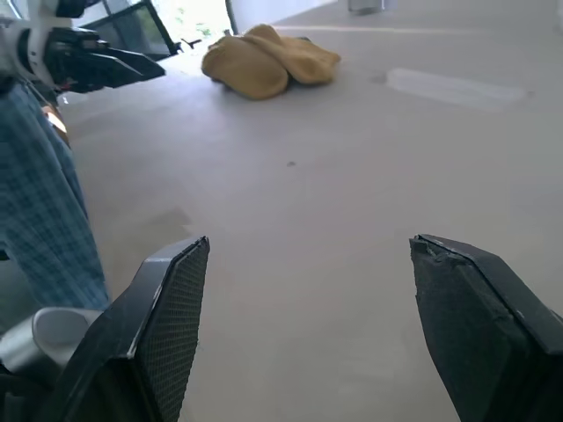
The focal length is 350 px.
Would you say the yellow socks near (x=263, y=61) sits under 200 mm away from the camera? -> no
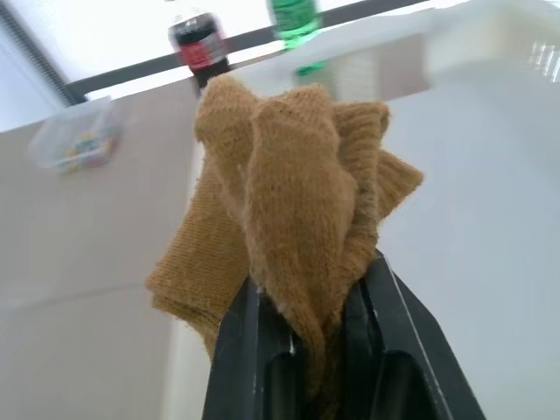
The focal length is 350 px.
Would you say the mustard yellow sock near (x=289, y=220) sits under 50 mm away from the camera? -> no
